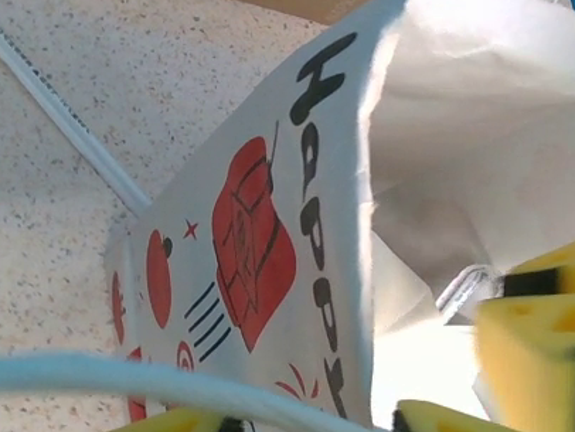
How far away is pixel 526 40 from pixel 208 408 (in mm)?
99

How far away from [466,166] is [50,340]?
220 mm

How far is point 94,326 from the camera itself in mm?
295

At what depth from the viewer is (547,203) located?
0.179 m

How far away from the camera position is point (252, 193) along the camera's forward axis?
136 millimetres

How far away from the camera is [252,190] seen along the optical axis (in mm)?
136

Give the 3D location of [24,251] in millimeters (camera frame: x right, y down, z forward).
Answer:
(-136, 18, 289)

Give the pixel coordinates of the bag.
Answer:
(264, 241)

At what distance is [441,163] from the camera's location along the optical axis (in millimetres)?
204

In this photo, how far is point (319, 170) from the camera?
10.4cm

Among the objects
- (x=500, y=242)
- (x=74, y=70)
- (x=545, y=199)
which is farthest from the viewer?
(x=74, y=70)

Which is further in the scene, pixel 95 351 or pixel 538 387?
pixel 95 351

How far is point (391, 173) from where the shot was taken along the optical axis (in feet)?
0.717

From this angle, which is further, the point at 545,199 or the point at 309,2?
the point at 309,2

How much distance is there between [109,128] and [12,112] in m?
0.052

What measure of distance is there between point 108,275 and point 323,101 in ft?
0.742

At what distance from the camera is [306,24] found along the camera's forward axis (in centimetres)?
43.0

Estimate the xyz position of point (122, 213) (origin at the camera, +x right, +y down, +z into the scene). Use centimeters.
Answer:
(-9.4, -0.2, 31.9)
